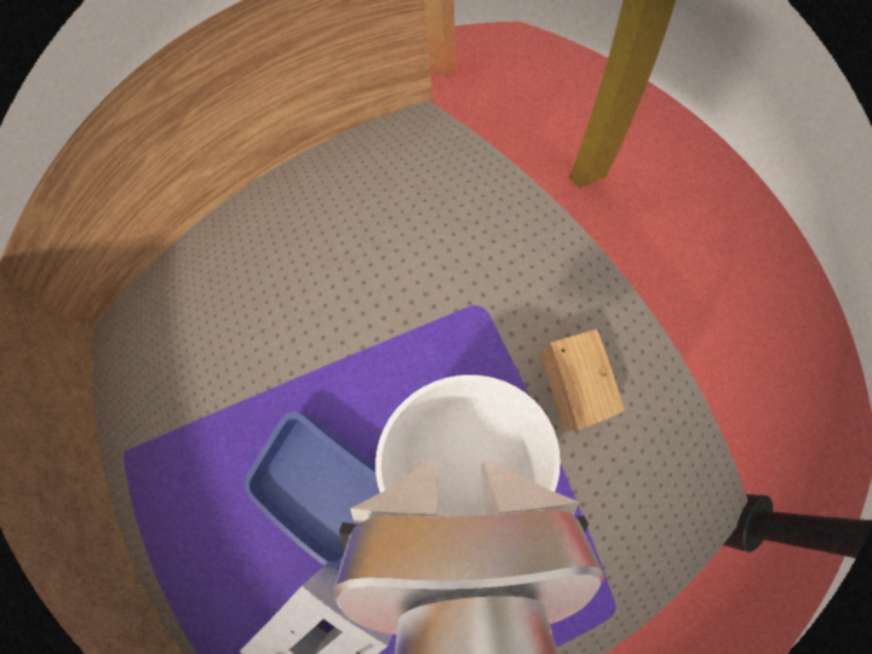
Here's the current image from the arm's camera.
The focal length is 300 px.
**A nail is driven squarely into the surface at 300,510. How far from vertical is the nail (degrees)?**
0

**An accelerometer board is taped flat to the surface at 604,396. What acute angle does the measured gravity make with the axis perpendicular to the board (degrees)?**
0

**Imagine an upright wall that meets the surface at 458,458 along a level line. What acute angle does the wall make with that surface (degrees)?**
90

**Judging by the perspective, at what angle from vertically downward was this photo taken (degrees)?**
20

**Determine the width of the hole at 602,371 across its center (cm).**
1

